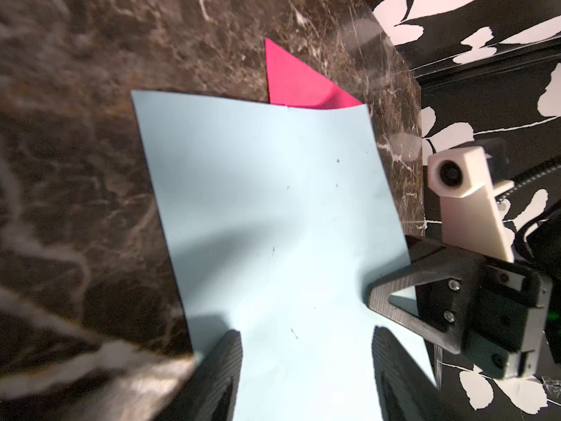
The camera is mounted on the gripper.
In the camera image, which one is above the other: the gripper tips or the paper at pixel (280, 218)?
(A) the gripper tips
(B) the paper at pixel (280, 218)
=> (B) the paper at pixel (280, 218)
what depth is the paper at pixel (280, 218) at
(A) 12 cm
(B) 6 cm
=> (A) 12 cm
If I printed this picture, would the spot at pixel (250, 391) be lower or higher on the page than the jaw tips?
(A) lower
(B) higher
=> (A) lower
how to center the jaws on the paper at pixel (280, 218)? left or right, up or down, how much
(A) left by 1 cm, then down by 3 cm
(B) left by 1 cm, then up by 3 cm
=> (B) left by 1 cm, then up by 3 cm
